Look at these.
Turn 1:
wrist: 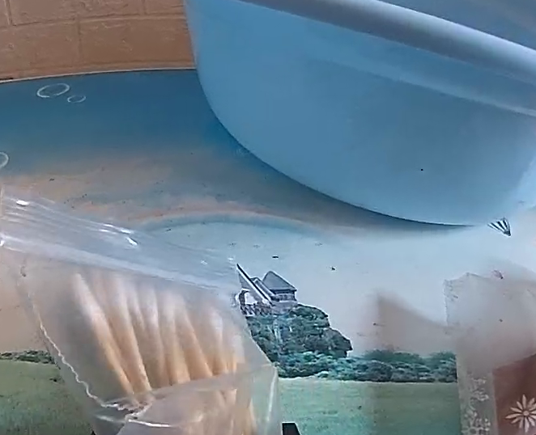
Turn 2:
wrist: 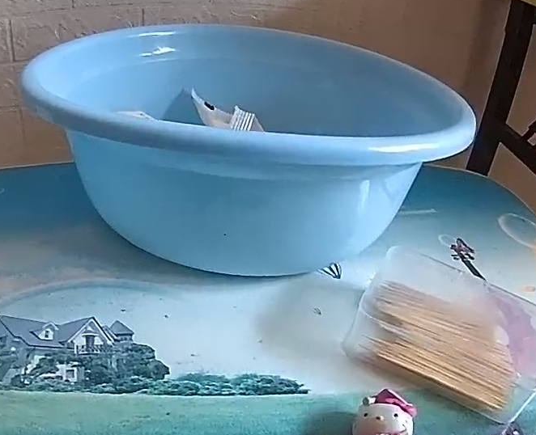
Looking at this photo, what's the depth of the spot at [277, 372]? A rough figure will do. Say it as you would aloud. two hundred seven millimetres
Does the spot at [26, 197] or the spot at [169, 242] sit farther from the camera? the spot at [26, 197]
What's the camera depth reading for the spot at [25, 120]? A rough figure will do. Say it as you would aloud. seven hundred twenty-one millimetres
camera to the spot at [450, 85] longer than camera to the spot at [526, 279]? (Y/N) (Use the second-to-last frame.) N
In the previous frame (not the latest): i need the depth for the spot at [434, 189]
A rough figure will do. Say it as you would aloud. one hundred seventy-eight millimetres
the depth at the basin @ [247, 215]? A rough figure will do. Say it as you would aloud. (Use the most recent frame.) two hundred sixteen millimetres
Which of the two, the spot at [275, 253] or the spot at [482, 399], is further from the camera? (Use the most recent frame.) the spot at [275, 253]
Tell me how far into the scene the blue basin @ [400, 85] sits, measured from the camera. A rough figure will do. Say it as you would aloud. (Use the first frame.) one hundred forty-four millimetres
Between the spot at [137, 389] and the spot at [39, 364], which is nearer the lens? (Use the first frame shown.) the spot at [137, 389]
